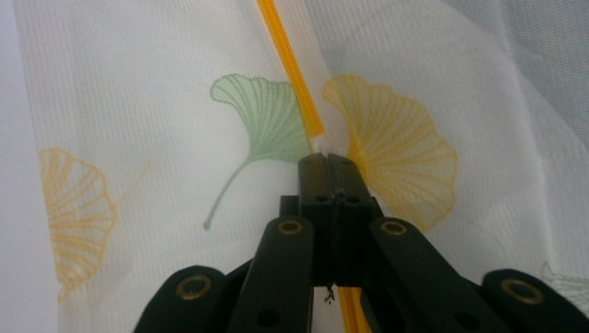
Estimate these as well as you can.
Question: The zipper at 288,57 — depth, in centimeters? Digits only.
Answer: 11.5

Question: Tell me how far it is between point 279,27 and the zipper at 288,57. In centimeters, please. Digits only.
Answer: 1.2

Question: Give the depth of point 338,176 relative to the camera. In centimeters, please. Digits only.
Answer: 8.8

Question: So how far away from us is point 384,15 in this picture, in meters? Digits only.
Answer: 0.119

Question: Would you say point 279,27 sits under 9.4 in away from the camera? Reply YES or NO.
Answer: YES.

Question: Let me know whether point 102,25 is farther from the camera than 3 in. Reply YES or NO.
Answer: YES.

